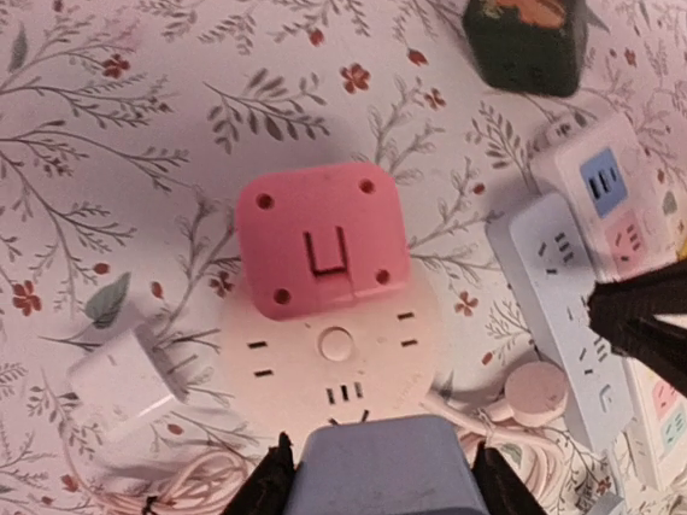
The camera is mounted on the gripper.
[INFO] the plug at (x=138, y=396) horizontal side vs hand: Left.
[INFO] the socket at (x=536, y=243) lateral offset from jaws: Right 8 cm.
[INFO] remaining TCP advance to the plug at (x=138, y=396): 5 cm.
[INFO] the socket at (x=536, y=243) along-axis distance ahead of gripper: 13 cm.
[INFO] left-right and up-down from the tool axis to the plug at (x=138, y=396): Left 11 cm, then down 3 cm.
